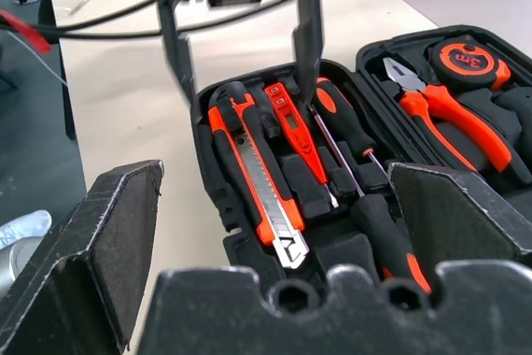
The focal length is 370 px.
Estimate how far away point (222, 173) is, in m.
0.27
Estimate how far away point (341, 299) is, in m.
0.05
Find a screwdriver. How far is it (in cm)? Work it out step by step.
Location: (329, 102)
Edge pixels: (338, 136), (359, 121)
Apparent size = √((359 - 338)² + (136 - 121)²) = 26 px
True size ≈ 2.0 cm
Depth = focal length · true size / apparent size = 370 · 2.0 / 26 = 28.5 cm
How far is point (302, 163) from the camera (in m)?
0.27
